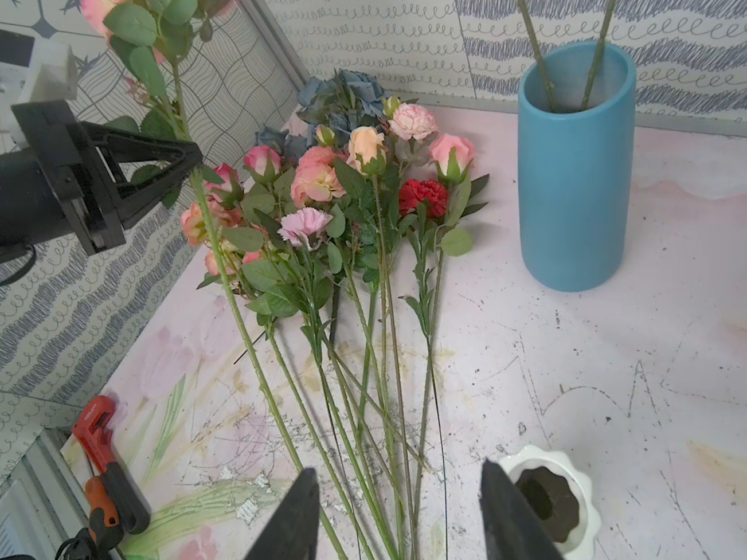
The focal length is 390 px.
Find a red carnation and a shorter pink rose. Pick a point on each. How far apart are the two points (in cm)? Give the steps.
Red carnation: at (417, 192), depth ~ 45.9 cm
Shorter pink rose: at (413, 122), depth ~ 49.1 cm
Offset in the image plane ~ 8.8 cm
Depth offset = 49.1 - 45.9 = 3.2 cm
Straight-line distance = sqrt(offset in the image plane**2 + depth offset**2) = sqrt(8.8**2 + 3.2**2) = 9.4 cm
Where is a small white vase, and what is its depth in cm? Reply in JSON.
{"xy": [577, 548], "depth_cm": 17.5}
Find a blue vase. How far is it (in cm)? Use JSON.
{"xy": [573, 147], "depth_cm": 25.3}
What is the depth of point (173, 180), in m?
0.301
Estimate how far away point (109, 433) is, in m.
0.554
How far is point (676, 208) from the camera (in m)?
0.408
